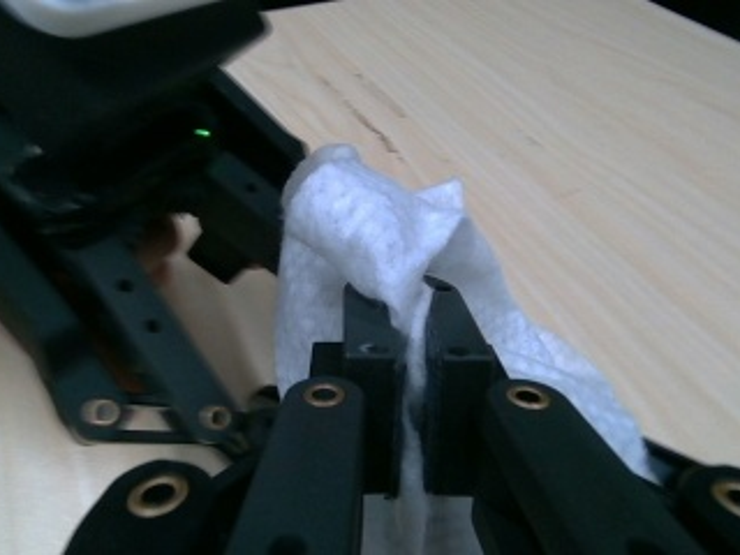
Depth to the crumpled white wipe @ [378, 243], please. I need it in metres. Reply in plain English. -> Approximately 0.092 m.
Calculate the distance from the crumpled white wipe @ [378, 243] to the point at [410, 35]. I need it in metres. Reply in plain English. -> Just about 0.336 m.
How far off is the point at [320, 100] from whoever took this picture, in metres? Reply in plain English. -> Roughly 0.307 m.
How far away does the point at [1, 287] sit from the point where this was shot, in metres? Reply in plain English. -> The camera is 0.090 m from the point at [1, 287].
